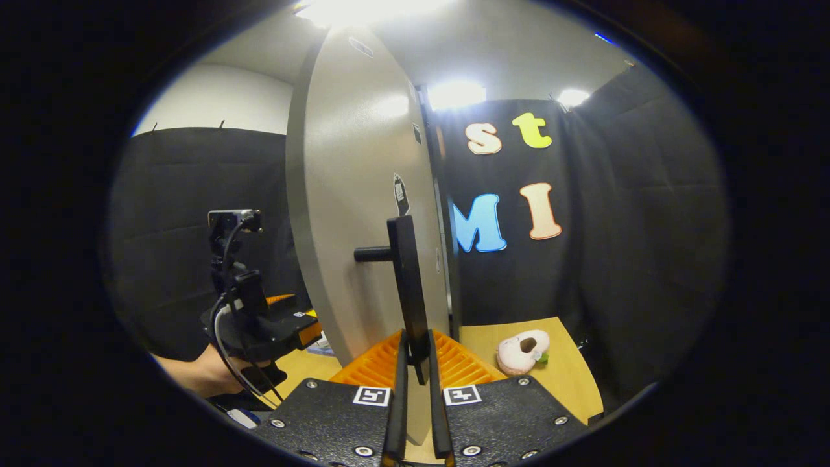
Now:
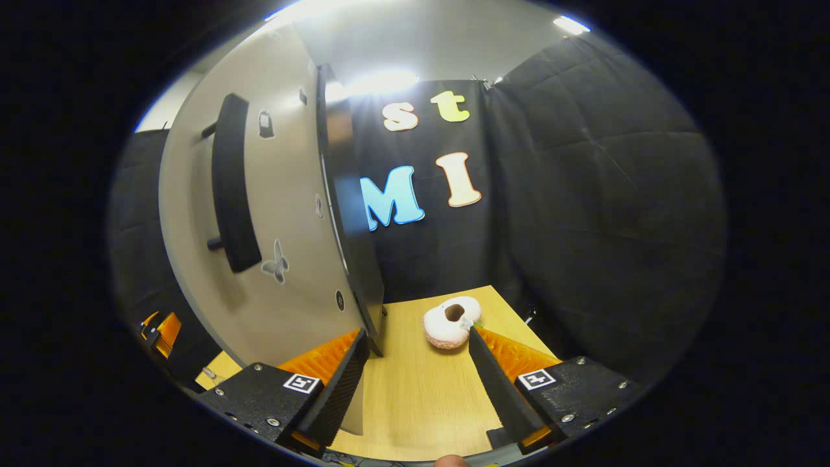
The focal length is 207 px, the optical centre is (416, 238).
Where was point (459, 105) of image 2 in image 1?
[540, 129]
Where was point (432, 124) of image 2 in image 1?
[516, 150]
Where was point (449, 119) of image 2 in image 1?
[532, 144]
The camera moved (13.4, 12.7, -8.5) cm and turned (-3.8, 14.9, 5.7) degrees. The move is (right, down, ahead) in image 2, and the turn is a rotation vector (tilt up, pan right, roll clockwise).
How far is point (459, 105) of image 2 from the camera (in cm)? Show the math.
In image 1: (540, 129)
Lens distortion: too large to triangulate
Depth by eye ≈ 95.4 cm
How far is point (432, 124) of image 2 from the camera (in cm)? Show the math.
In image 1: (516, 150)
Lens distortion: too large to triangulate
Depth by eye ≈ 96.9 cm
